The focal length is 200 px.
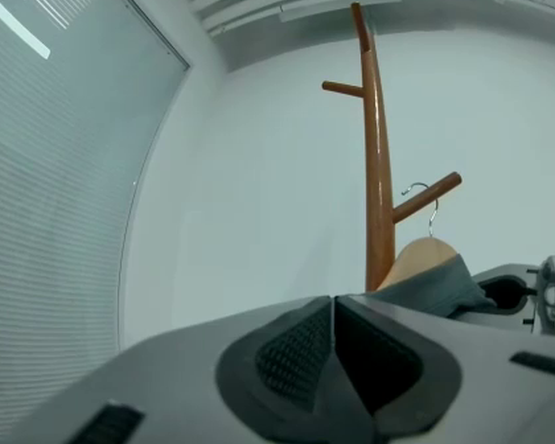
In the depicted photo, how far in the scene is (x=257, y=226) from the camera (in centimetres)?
74.1

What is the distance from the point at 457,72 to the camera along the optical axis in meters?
0.506

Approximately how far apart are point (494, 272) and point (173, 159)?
1078 millimetres

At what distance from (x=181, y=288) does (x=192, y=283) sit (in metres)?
0.066

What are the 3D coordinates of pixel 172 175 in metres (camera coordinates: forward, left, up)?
(0.863, 0.471, 0.196)

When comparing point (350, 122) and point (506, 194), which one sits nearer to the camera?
point (506, 194)

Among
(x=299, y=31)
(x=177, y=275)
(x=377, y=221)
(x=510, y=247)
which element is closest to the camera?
(x=377, y=221)

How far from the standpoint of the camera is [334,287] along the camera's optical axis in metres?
0.583

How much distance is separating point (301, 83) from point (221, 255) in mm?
866

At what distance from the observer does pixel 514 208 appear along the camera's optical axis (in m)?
0.355

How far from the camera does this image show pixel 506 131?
38.5 centimetres

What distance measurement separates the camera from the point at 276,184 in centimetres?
75.4

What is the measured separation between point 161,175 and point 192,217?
21.9 centimetres

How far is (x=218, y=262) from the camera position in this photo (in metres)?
0.768

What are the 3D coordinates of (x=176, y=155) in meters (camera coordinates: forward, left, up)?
(0.878, 0.472, 0.291)

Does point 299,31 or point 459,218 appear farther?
point 299,31

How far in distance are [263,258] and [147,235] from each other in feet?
1.522

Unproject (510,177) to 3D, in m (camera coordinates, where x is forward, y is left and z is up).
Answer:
(0.370, -0.768, 0.132)

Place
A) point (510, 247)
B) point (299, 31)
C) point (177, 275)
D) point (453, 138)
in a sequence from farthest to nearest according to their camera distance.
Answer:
point (299, 31), point (177, 275), point (453, 138), point (510, 247)

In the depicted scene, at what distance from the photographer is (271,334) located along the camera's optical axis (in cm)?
7.8

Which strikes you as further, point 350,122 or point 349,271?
point 350,122

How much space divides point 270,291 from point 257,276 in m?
0.068

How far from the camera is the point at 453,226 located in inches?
17.80
